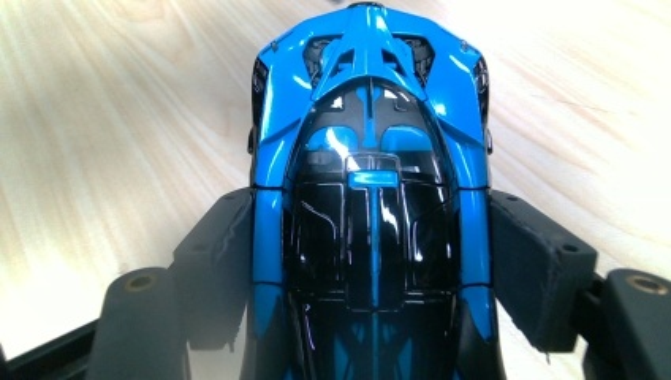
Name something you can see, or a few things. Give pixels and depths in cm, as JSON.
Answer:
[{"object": "car", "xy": [372, 182], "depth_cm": 7.7}]

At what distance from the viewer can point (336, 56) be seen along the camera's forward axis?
88 mm

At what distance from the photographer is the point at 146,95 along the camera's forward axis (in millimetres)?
235

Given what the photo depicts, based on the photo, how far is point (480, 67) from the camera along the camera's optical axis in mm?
85

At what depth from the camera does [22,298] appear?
18.3 centimetres

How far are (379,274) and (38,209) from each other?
0.748 feet

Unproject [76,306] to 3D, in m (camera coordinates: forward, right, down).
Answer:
(0.178, -0.135, 0.061)

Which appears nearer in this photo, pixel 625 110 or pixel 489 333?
pixel 489 333

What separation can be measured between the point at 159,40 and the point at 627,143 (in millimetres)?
313

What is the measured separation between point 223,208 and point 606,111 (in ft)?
0.725

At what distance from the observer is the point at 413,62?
0.288 feet

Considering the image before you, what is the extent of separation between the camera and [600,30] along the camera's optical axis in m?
0.220

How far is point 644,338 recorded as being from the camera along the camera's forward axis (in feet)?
0.158

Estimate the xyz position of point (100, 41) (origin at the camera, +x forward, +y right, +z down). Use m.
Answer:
(0.263, -0.181, -0.114)

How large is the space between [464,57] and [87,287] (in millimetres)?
208

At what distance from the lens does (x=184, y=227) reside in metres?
0.191

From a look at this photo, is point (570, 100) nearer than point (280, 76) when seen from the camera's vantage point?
No

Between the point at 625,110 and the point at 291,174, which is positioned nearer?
the point at 291,174
